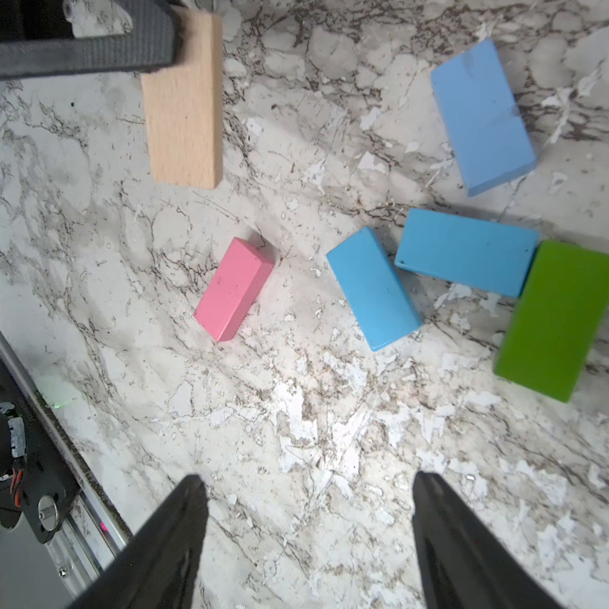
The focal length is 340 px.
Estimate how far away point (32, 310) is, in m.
0.357
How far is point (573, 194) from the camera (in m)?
0.157
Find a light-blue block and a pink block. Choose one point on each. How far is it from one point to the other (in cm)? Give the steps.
Light-blue block: pixel (481, 116), depth ≈ 16.1 cm
Pink block: pixel (235, 290), depth ≈ 22.2 cm
Offset in the image plane ≈ 14.8 cm
Depth offset = 22.2 - 16.1 = 6.1 cm
Distance = √(offset in the image plane² + depth offset²) = √(14.8² + 6.1²) = 16.0 cm
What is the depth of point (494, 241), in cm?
15.9
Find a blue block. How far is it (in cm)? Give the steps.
Position in the image: (373, 290)
Opposite edges: (346, 239), (398, 339)
Size in pixels = √((398 - 346)² + (339 - 239)²) = 113 px
True size ≈ 5.8 cm
Depth = focal length · true size / size in pixels = 340 · 5.8 / 113 = 17.5 cm
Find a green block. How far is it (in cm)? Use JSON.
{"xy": [557, 318], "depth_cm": 14.6}
